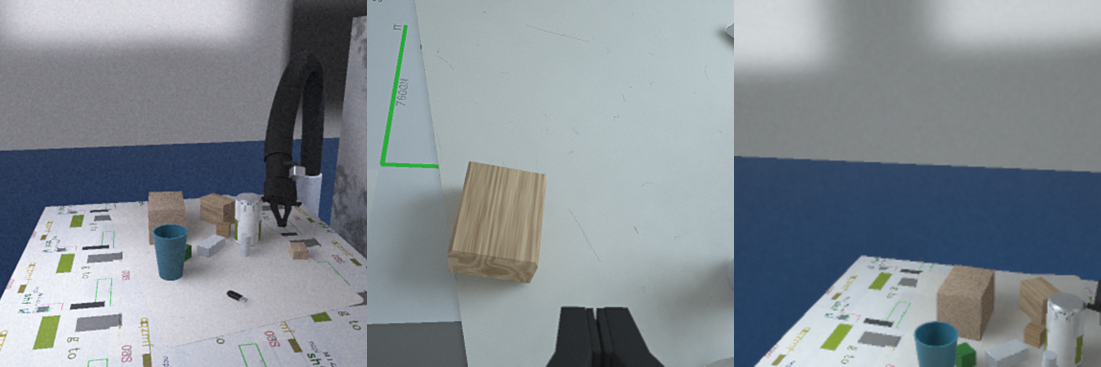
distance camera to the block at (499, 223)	0.157 metres.
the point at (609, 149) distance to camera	0.220 metres.
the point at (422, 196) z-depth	0.185 metres.
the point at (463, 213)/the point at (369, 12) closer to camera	The point at (463, 213).
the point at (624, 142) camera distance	0.225 metres.
